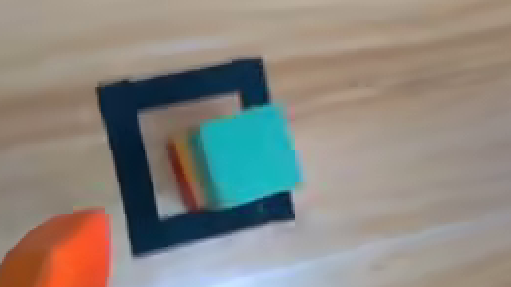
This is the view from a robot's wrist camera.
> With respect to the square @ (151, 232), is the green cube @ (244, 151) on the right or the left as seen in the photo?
Right.
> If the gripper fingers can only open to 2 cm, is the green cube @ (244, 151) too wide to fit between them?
Yes.
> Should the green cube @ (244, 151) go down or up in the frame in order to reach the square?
Down.
